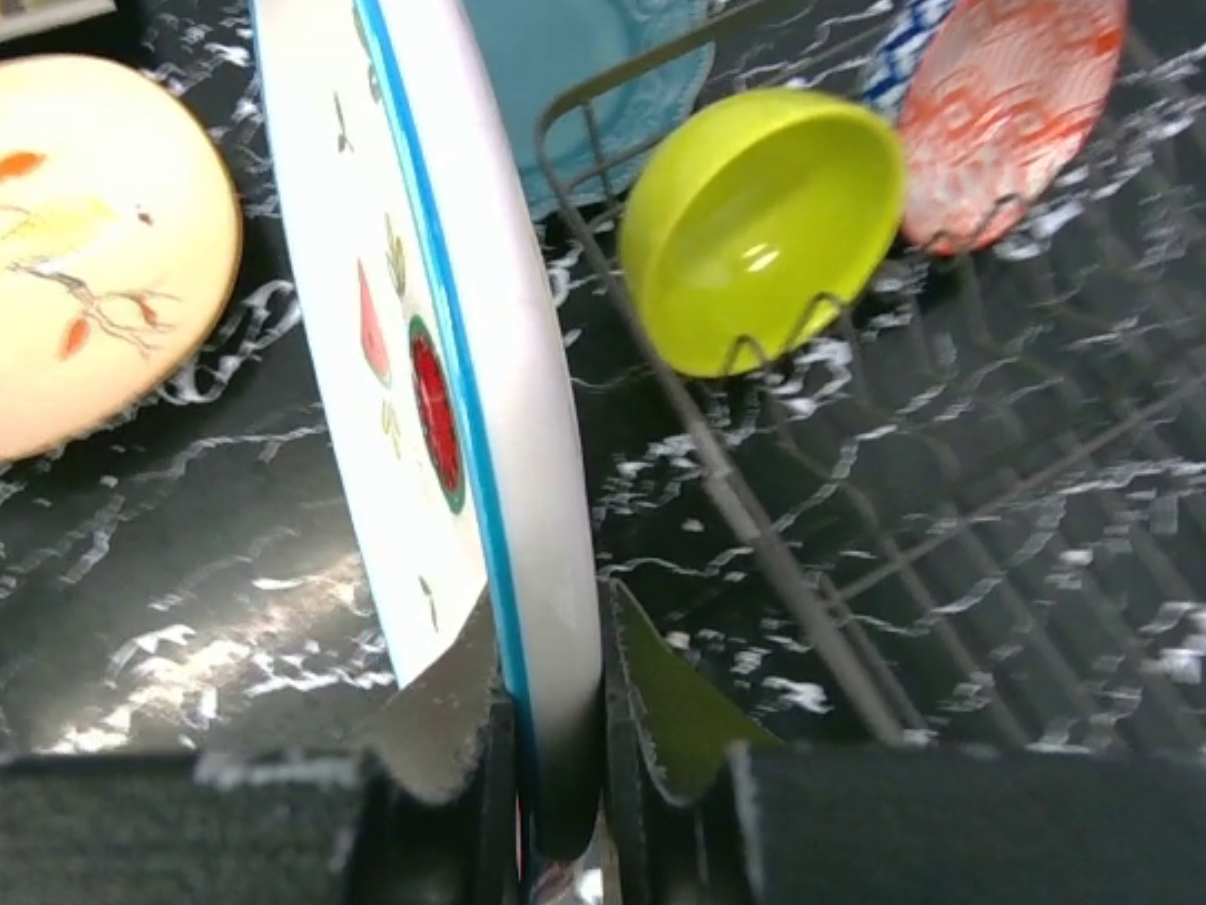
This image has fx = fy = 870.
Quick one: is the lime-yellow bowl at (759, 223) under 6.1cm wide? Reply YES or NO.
NO.
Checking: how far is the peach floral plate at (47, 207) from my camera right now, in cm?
Roughly 41.4cm.
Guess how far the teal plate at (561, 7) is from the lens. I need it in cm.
Roughly 44.0cm.
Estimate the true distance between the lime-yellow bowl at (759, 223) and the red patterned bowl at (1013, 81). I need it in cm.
Roughly 11.8cm.
